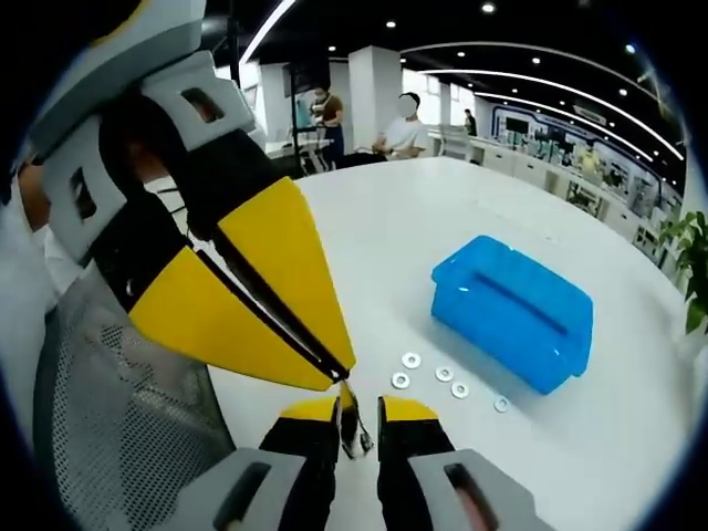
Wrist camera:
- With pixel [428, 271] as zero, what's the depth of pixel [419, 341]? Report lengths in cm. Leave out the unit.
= -7.9
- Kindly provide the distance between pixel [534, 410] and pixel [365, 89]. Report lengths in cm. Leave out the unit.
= 400.7
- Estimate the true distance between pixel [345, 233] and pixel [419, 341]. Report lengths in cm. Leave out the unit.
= 22.1
